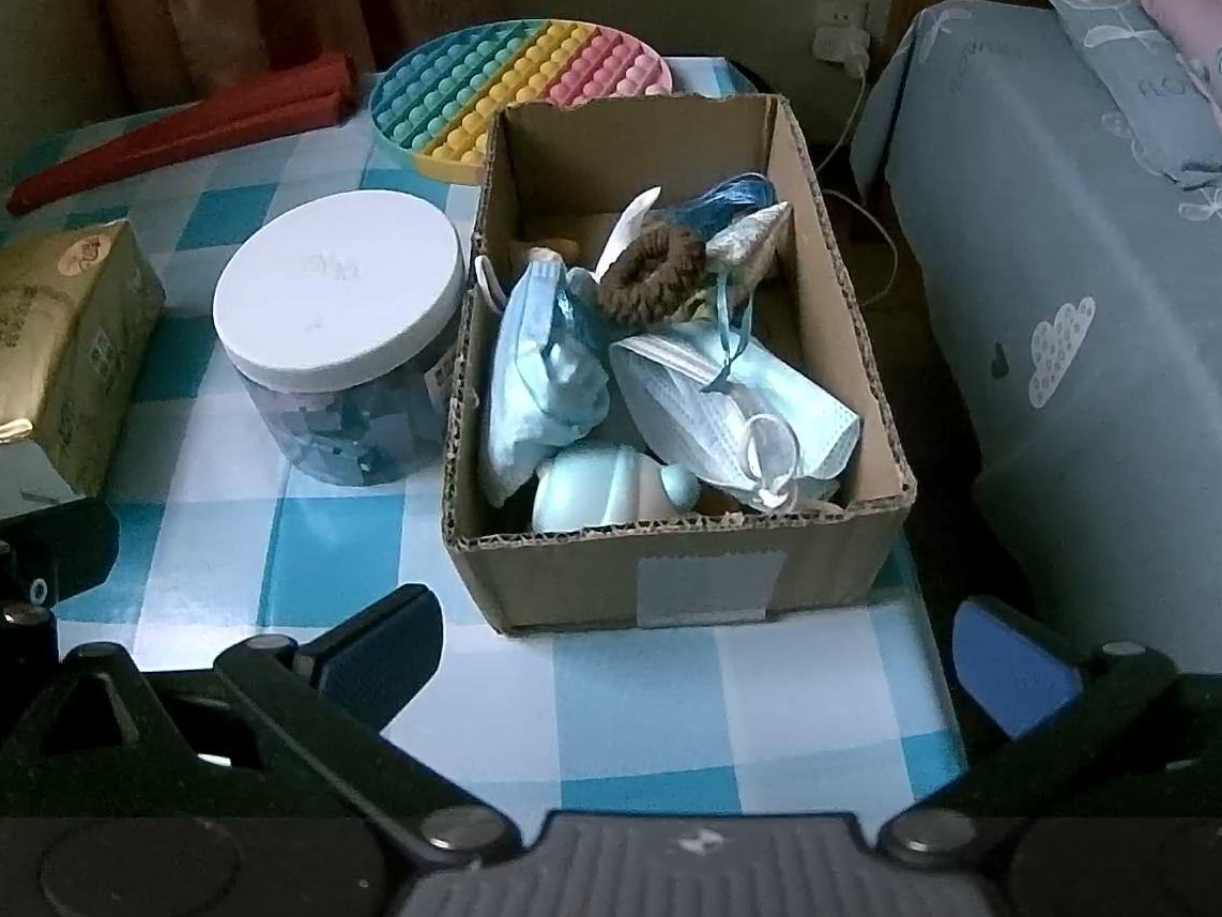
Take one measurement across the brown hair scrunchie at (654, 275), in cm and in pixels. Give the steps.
True size ≈ 4.2 cm
Edges: (614, 319), (696, 233)
Size in pixels = sqrt((696 - 614)^2 + (319 - 233)^2) = 119 px
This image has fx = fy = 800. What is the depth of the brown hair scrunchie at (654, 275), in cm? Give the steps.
Depth = focal length * true size / size in pixels = 800 * 4.2 / 119 = 28.2 cm
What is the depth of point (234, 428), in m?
0.295
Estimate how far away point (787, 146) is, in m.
0.339
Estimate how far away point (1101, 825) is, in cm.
5.7
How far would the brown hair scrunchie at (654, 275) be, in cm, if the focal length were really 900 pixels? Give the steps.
Depth = focal length * true size / size in pixels = 900 * 4.2 / 119 = 31.8 cm
